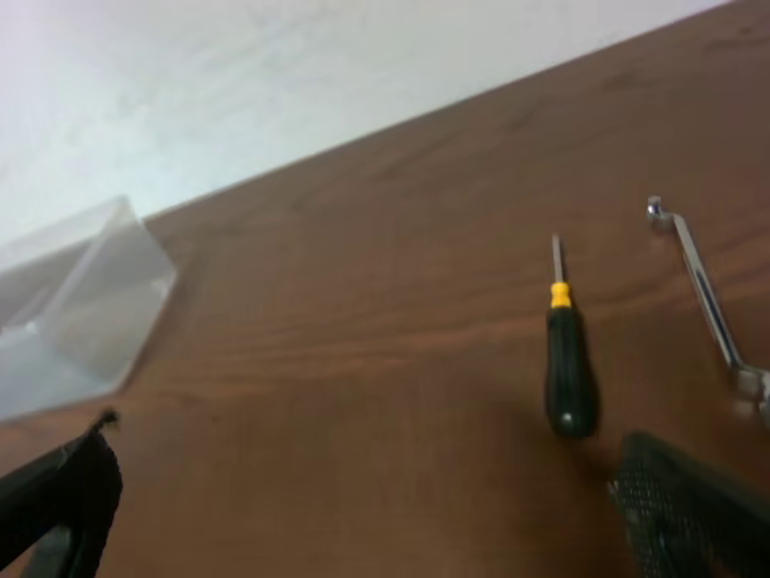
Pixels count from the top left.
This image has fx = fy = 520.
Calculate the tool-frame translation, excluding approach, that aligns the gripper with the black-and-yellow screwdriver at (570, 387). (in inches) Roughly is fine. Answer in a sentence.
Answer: The in-plane displacement from the gripper axis to the black-and-yellow screwdriver at (570, 387) amounts to 4 in right and 3 in down.
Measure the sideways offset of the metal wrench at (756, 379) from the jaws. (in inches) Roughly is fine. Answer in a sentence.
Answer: The side offset from the fingertips to the metal wrench at (756, 379) works out to 7 in right.
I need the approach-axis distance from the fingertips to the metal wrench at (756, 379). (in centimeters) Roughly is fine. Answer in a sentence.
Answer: Only counting the approach direction, the metal wrench at (756, 379) is forward of the fingertip plane by 12 cm.
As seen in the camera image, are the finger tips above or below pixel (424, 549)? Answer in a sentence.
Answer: In the camera image, the finger tips are above pixel (424, 549).
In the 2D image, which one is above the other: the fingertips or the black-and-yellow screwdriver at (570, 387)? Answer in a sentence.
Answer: In the 2D image, the black-and-yellow screwdriver at (570, 387) is above the fingertips.
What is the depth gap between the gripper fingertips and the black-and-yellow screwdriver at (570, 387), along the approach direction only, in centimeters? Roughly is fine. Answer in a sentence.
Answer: Along the tool axis, the black-and-yellow screwdriver at (570, 387) sits beyond the tool tip by 14 cm.
